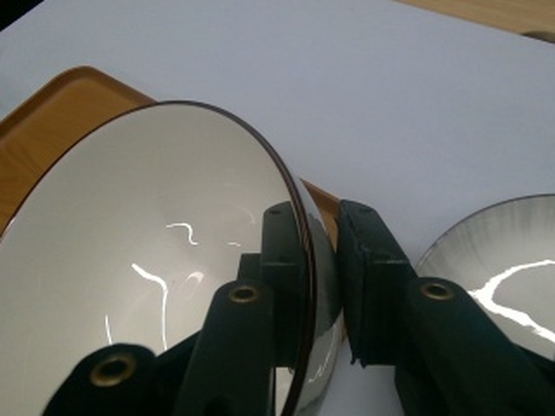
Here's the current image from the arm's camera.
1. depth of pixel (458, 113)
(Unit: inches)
Roughly 11.0 inches.
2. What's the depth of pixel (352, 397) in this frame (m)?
Roughly 0.205 metres.
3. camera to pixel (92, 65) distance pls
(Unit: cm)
Roughly 40.9 centimetres.
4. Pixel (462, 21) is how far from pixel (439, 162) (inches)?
Roughly 6.1 inches.
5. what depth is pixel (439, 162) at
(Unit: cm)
Roughly 26.3 centimetres.
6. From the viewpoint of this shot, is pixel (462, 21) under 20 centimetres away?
No.
